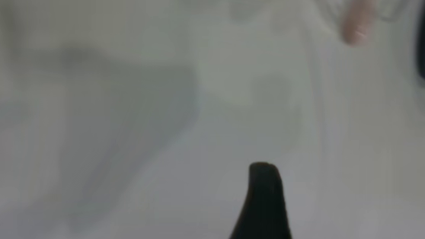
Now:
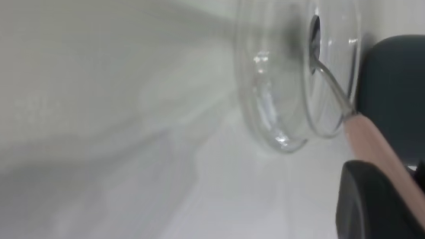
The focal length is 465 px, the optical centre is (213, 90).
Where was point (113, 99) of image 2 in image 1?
out of view
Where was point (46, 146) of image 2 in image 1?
out of view
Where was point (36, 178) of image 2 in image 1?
out of view
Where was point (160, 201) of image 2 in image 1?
[243, 17]
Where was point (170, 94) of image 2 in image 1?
out of view
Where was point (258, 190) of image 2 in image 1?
[315, 56]
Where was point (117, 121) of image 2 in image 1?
out of view
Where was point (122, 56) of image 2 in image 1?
out of view
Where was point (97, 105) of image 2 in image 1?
out of view
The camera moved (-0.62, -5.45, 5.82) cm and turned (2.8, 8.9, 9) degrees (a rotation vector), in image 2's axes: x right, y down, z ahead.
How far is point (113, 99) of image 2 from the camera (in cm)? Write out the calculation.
In image 1: out of view, so can't triangulate
Depth by eye: about 12.2 cm
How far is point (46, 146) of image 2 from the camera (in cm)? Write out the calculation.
In image 1: out of view, so can't triangulate
Depth by eye: about 10.5 cm
